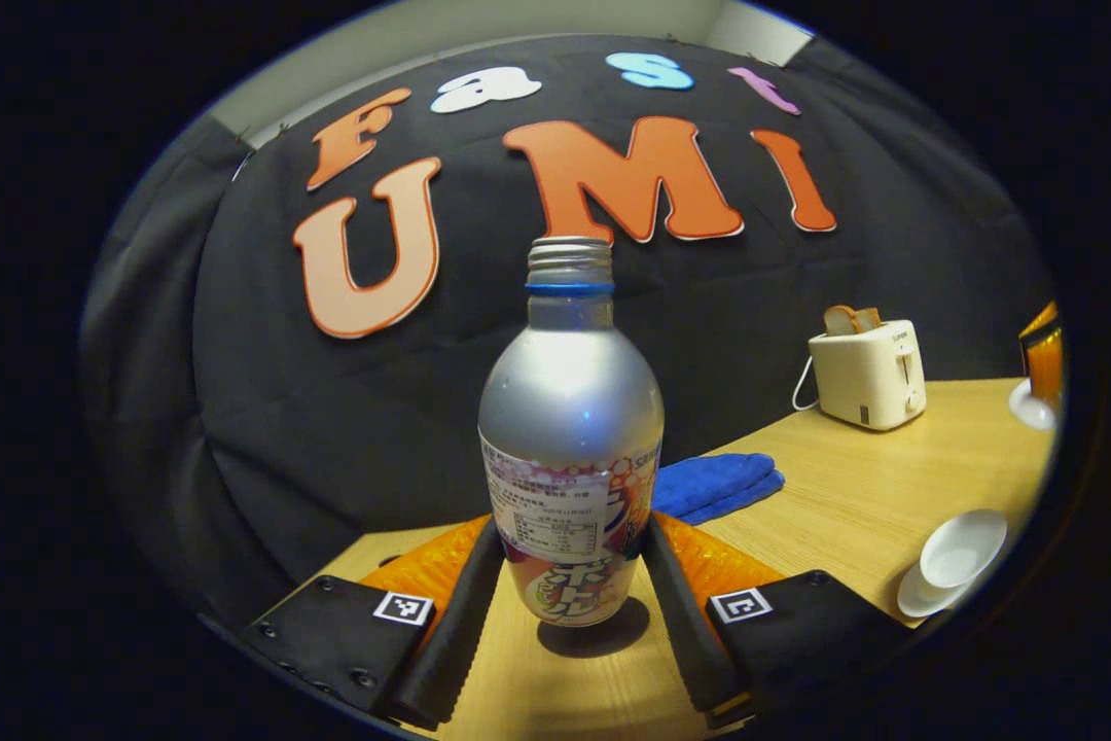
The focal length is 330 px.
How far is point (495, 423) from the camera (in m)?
0.09
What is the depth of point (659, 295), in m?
0.42
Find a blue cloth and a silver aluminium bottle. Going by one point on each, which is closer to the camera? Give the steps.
Blue cloth: at (713, 485), depth ≈ 29.6 cm
Silver aluminium bottle: at (571, 413), depth ≈ 8.2 cm
Depths: 8.2 < 29.6
Closer: silver aluminium bottle
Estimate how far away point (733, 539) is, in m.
0.23
